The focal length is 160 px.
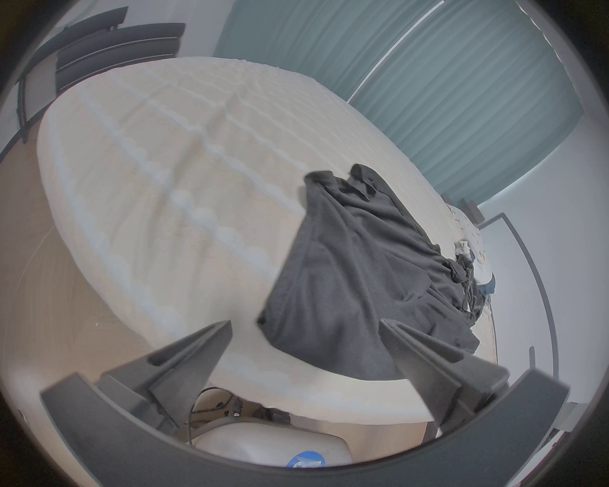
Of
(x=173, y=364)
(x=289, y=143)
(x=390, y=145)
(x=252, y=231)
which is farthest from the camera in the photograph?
(x=390, y=145)

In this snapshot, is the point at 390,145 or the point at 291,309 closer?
the point at 291,309

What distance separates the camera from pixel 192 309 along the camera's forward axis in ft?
0.305

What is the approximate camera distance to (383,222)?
0.773 ft

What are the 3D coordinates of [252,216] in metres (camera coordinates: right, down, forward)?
(-0.048, -0.025, 0.148)

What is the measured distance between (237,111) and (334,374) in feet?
1.221

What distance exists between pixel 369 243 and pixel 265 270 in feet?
0.404

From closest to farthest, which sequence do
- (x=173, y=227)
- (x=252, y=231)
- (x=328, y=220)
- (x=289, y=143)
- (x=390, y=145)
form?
(x=173, y=227)
(x=252, y=231)
(x=328, y=220)
(x=289, y=143)
(x=390, y=145)

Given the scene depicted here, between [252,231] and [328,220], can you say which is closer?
[252,231]

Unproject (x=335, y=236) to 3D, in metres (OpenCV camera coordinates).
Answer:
(0.033, -0.007, 0.170)

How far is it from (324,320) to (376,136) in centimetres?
92.3

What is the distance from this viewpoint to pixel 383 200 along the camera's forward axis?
290mm

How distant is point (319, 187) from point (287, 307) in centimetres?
13.4

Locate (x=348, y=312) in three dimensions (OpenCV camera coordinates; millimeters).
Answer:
(41, 64, 142)

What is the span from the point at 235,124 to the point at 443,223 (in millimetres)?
896

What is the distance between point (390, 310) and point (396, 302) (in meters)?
0.019

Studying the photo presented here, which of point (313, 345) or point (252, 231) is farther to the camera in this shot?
point (252, 231)

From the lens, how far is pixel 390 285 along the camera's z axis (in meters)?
0.186

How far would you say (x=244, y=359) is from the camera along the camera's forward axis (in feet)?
0.318

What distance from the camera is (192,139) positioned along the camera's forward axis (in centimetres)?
14.5

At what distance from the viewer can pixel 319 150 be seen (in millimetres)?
277

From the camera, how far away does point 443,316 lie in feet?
0.782

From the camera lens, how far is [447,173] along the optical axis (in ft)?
3.959
